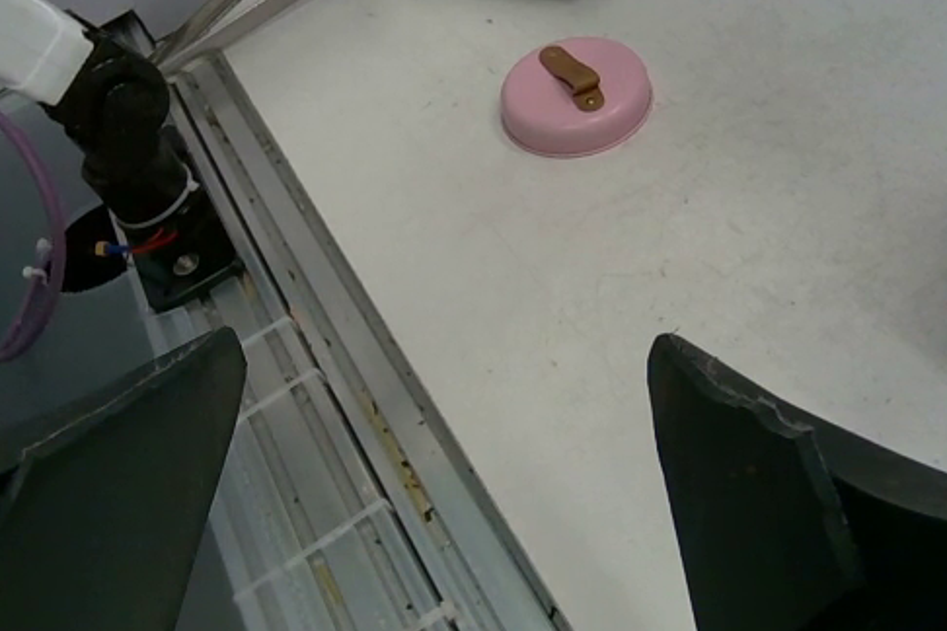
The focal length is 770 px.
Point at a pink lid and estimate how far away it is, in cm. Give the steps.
Location: (542, 117)
Opposite edges: (501, 97), (649, 97)
Apparent size = 649 − 501 = 148 px
Real size ≈ 10.5 cm
Depth = focal length × real size ÷ apparent size = 770 × 10.5 ÷ 148 = 54.6 cm
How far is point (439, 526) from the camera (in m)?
0.397
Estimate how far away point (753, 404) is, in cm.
10.4
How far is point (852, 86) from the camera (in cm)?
51.0
